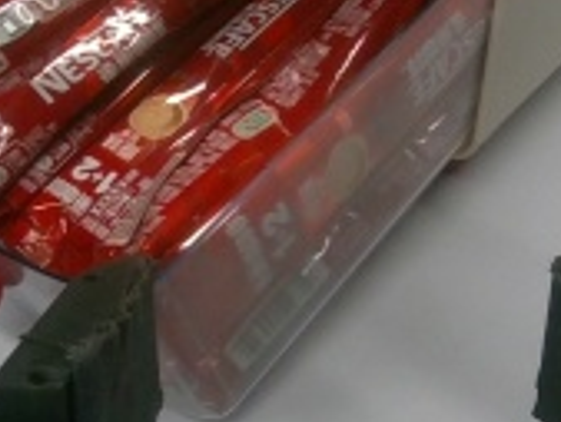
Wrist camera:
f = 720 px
- From the camera's point of view, which is nearer: the spot at x=160, y=297 or the spot at x=482, y=74?
- The spot at x=160, y=297.
- What is the depth value of the spot at x=320, y=357?
- 7.2 inches.
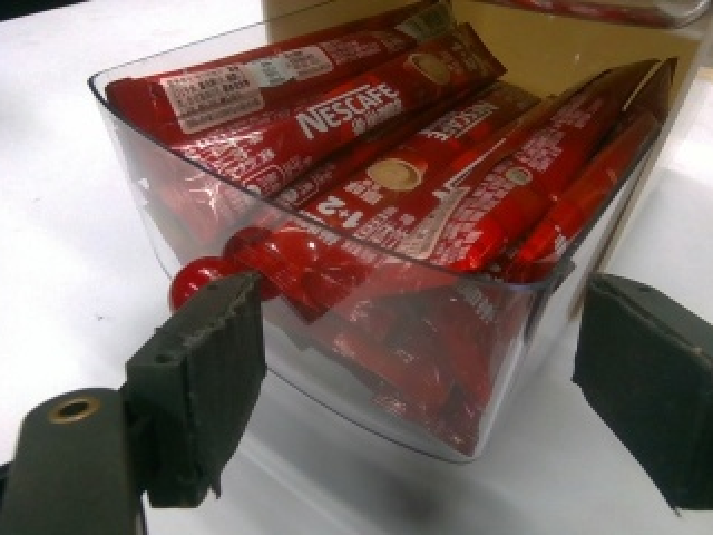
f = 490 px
- From the camera's point of view, which is nearer: the spot at x=212, y=507 or the spot at x=119, y=382?
- The spot at x=212, y=507.
- What is the depth value of the spot at x=511, y=413?
- 5.7 inches.
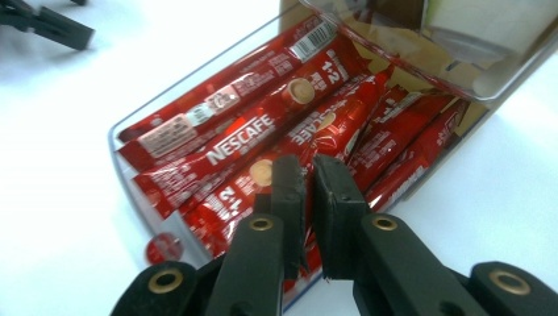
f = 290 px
- From the camera's point of view, which is nearer: the spot at x=395, y=167 or the spot at x=291, y=107?
- The spot at x=395, y=167.
- What is the depth value of the spot at x=30, y=273?
- 6.4 inches.
